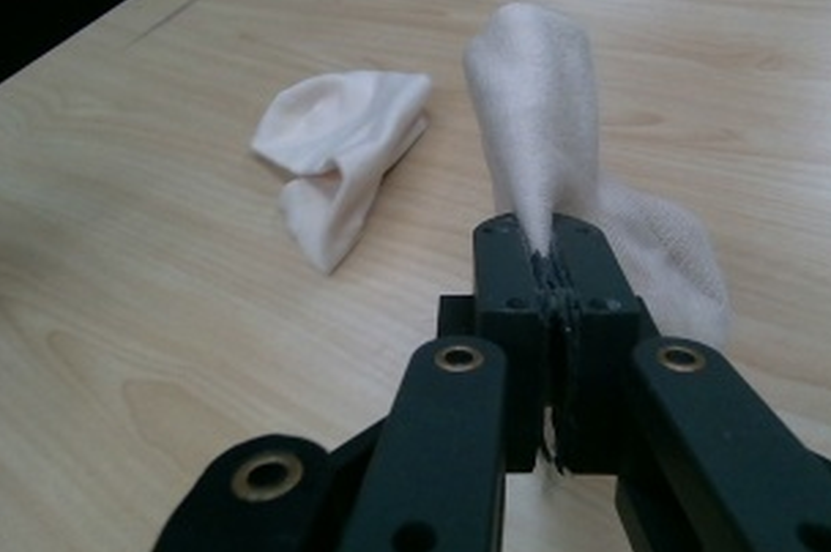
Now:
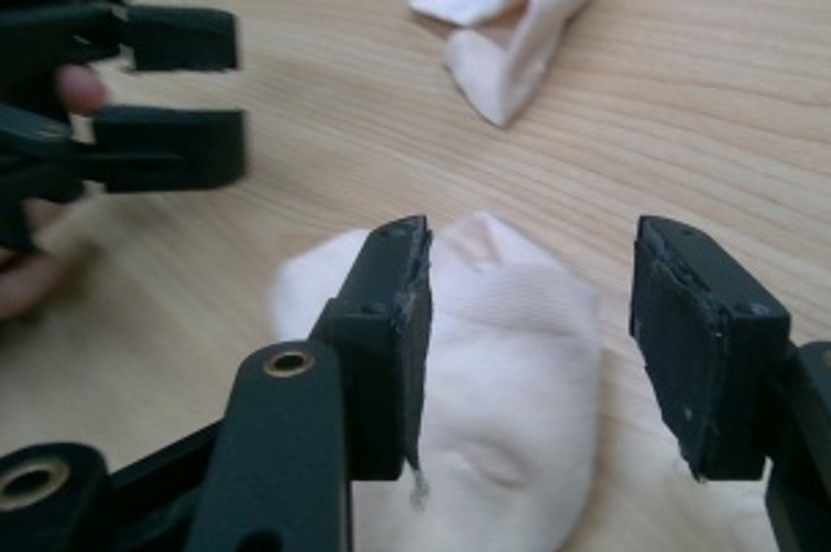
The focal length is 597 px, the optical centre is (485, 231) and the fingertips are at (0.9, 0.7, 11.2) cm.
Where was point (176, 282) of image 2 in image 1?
[10, 429]
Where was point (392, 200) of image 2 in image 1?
[228, 346]
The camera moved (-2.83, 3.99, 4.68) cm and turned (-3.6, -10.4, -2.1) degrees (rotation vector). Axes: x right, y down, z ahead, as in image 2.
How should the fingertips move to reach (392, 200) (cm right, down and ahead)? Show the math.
In image 1: (228, 346)
Lens distortion: small
Corrected for the turn = (228, 346) rotated by (3.6, 10.4, 2.1) degrees = (347, 295)
Disparity in y = 295 - 200 = 95 px
Pixels from centre = 295 - 231 = 64 px
Depth = (focal length * move down - pixels from centre * move ahead) / disparity = (597 * 3.99 - 64 * 4.68) / 95 = (2382.03 - 299.52) / 95 = 2082.51 / 95 = 21.9 cm
Right of the camera = (x - centre x) * depth / focal length = (392 - 485) * 21.9 / 597 = -3.4 cm
Down from the camera = (y - centre y) * depth / focal length = (200 - 231) * 21.9 / 597 = -1.1 cm
From the fingertips = (right, down, depth) - fingertips = (-3.4, -1.1, 21.9) - (0.9, 0.7, 11.2) = (-4.3, -1.8, 10.7) cm
Is that point where the fingertips would close? no
